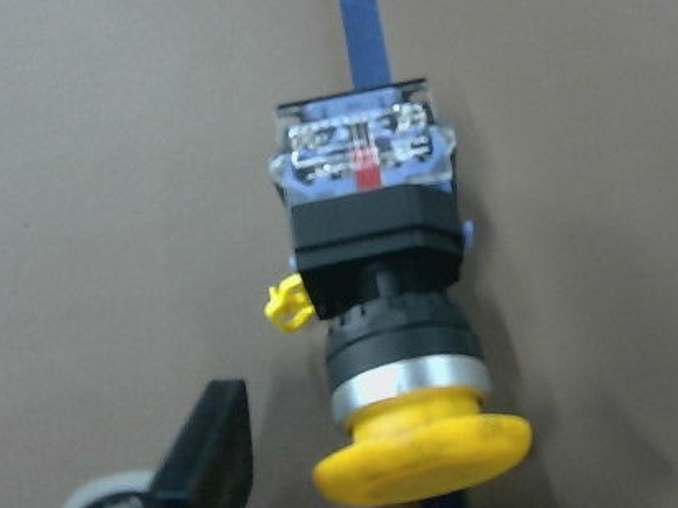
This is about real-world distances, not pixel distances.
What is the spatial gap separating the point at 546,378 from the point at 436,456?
44 mm

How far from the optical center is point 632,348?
159mm

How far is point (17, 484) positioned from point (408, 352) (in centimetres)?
8.7

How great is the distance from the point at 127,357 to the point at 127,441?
1.8 cm

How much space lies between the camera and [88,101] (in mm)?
201

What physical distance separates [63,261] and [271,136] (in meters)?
0.06

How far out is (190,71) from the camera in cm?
20.1

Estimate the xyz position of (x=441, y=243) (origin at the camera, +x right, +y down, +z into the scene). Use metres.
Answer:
(0.020, -0.002, 0.146)

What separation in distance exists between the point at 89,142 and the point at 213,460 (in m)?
0.10

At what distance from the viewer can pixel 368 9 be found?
0.20 meters

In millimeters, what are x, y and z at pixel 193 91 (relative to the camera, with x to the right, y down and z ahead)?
(-37, -41, 199)

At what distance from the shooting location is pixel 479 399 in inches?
5.41

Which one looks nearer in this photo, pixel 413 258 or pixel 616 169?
pixel 413 258

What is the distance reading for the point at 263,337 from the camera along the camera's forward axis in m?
0.17

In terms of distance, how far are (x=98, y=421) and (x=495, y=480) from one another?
8.3cm

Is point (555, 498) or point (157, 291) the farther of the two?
point (157, 291)

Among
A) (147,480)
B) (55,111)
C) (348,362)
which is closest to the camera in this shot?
(147,480)

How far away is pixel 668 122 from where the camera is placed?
17.9cm

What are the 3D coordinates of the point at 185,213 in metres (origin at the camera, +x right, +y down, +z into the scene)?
(-0.036, -0.010, 0.185)

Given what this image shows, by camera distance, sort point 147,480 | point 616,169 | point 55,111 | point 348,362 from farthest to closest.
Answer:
point 55,111 → point 616,169 → point 348,362 → point 147,480

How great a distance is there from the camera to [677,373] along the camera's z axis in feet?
0.51

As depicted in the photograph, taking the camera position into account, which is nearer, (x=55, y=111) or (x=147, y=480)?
(x=147, y=480)

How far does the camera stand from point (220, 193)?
186 millimetres
